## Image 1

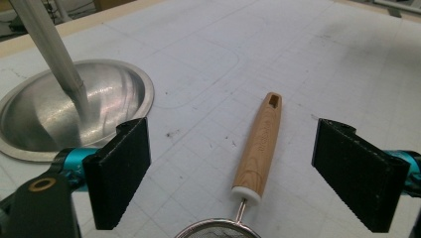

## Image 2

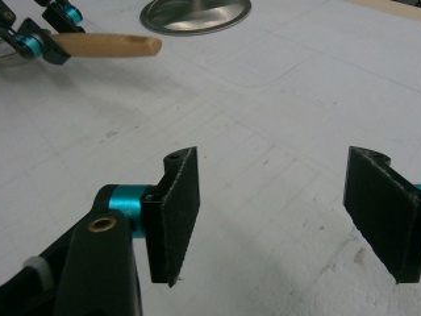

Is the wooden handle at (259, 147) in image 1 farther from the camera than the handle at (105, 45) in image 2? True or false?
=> false
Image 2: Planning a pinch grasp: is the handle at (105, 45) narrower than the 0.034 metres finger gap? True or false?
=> true
